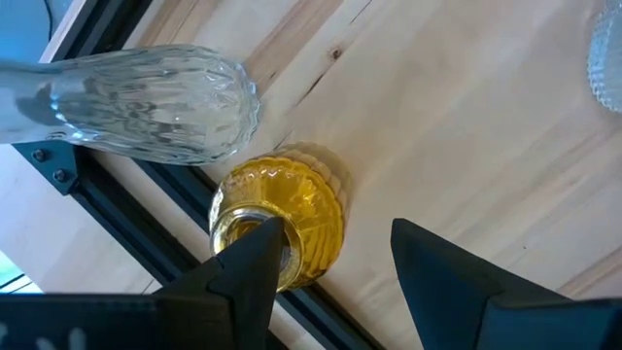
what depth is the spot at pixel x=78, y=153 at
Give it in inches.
About 8.3 inches
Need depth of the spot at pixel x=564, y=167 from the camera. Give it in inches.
About 6.9 inches
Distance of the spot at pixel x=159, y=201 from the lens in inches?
About 8.8 inches
